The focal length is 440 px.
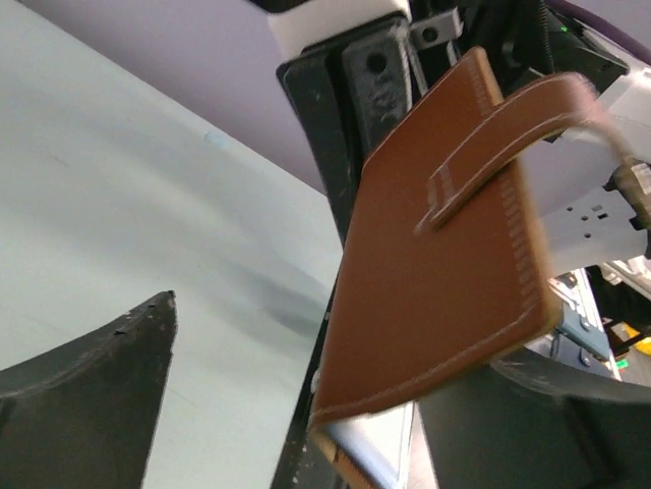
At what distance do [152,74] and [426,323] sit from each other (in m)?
0.782

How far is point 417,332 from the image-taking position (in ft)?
0.356

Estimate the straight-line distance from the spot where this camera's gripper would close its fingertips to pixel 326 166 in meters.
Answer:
0.071

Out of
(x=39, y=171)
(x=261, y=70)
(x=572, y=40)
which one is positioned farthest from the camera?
(x=261, y=70)

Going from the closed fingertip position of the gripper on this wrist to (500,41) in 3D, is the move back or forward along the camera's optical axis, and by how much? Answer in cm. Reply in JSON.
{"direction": "forward", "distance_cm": 10.4}

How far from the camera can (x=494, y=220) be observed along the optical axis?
10.4 cm

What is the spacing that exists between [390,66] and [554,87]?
7.5 cm

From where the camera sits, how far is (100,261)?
1.510 feet

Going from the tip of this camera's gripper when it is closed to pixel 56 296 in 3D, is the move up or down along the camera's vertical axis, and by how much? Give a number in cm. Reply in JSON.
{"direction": "down", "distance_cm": 3.3}

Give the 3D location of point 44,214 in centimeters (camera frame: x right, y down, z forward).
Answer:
(-31.1, -3.3, 45.9)

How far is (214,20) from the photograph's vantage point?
2.192 ft

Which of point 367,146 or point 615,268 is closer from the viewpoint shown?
point 367,146

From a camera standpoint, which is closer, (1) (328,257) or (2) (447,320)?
(2) (447,320)

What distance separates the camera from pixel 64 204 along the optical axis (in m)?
0.480

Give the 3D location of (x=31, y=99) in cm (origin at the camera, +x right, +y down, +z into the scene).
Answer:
(-39.1, -19.3, 54.9)

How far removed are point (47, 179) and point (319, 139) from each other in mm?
441

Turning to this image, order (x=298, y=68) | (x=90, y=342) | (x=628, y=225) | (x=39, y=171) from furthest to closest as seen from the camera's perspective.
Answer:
(x=39, y=171), (x=628, y=225), (x=298, y=68), (x=90, y=342)

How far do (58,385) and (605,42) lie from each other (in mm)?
355

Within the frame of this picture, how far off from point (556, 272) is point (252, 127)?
53.4 centimetres

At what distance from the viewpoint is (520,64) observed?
254mm

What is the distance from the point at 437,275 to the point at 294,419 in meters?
0.408

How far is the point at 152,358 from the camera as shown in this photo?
11.9 centimetres

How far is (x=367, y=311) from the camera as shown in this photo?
0.419 feet

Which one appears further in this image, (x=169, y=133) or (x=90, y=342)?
(x=169, y=133)

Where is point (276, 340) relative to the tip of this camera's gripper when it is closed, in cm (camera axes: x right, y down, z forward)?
(-4.7, 9.6, 37.2)

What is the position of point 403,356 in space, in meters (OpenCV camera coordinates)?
(0.019, 0.027, 0.109)

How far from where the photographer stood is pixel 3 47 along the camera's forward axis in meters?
0.578
